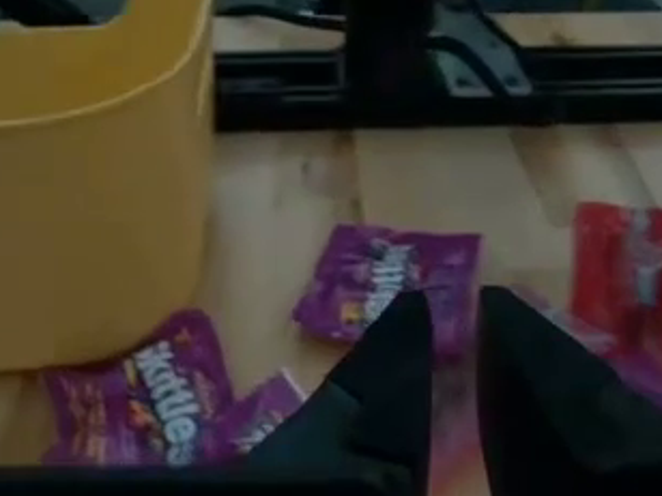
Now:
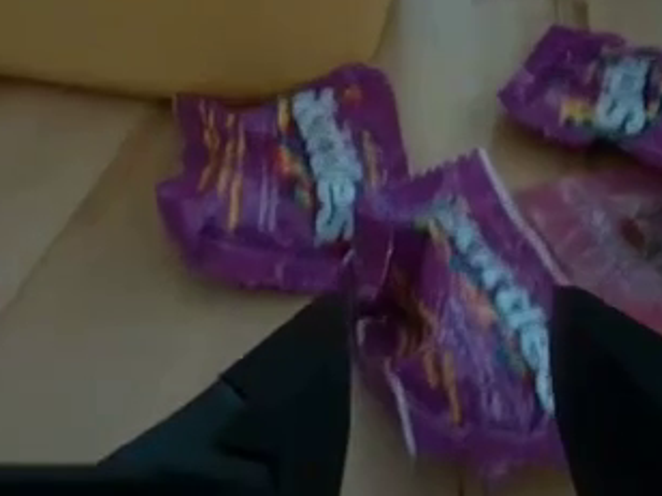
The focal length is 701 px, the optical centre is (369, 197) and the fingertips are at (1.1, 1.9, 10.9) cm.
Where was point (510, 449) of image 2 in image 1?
out of view
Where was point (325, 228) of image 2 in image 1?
[176, 461]
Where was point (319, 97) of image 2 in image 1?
[157, 351]
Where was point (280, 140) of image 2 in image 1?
[131, 395]
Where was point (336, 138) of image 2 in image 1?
[174, 384]
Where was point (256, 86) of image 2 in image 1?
[106, 346]
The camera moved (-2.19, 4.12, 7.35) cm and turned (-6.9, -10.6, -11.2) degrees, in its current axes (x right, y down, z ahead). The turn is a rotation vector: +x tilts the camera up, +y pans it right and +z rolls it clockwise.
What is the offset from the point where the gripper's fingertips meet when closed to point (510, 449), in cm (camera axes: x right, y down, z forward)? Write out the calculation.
Match in image 1: out of view, so can't triangulate
Depth ~ 12.6 cm
Right of the camera = (x - centre x) * depth / focal length = (510 - 369) * 12.6 / 701 = 2.5 cm
Down from the camera = (y - centre y) * depth / focal length = (449 - 197) * 12.6 / 701 = 4.5 cm
Offset = (right, down, depth) - fingertips = (2.5, 4.5, 12.6) - (1.1, 1.9, 10.9) = (1.4, 2.6, 1.7) cm
Is that point where the fingertips would close? no
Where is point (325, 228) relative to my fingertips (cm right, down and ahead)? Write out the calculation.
Match in image 1: (176, 461)
Lens distortion: small
Corrected for the turn = (176, 461) rotated by (6.9, 10.6, 11.2) degrees = (278, 334)
Parallax in y = 334 - 228 = 106 px
Pixels from centre = 334 - 197 = 137 px
Depth = (focal length * move down - pixels from centre * move ahead) / parallax = (701 * 4.12 - 137 * 7.35) / 106 = (2888.12 - 1006.95) / 106 = 1881.17 / 106 = 17.7 cm
Right of the camera = (x - centre x) * depth / focal length = (325 - 369) * 17.7 / 701 = -1.1 cm
Down from the camera = (y - centre y) * depth / focal length = (228 - 197) * 17.7 / 701 = 0.8 cm
Offset = (right, down, depth) - fingertips = (-1.1, 0.8, 17.7) - (1.1, 1.9, 10.9) = (-2.2, -1.1, 6.8) cm
Is that point where the fingertips would close? no
